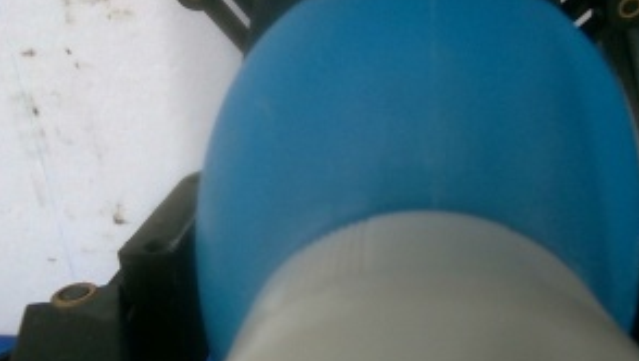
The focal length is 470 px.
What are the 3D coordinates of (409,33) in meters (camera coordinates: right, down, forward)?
(0.014, -0.023, 0.073)

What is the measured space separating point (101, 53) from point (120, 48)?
0.012m

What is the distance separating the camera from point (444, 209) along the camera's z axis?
0.242ft

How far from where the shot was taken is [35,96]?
0.880ft

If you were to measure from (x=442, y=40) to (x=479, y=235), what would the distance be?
3.0 cm

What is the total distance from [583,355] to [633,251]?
38mm

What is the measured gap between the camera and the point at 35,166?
0.925 feet

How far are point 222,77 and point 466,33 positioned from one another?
194 millimetres

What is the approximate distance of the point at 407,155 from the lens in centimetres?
7.7

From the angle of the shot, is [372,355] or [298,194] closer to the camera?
[372,355]

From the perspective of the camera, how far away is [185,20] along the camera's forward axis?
243mm

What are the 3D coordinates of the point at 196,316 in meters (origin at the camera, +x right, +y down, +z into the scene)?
(-0.025, 0.028, 0.099)

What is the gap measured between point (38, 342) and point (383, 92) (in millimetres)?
68

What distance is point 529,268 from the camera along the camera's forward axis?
2.51 inches

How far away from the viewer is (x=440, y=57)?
0.238 feet

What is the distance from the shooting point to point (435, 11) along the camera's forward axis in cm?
7.3

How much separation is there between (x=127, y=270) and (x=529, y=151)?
7.6 cm

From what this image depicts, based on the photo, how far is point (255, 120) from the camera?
83 millimetres

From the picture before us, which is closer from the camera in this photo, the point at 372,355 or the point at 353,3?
the point at 372,355

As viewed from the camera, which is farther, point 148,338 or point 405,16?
point 148,338

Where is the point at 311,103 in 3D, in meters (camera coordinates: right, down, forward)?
(-0.001, -0.013, 0.078)
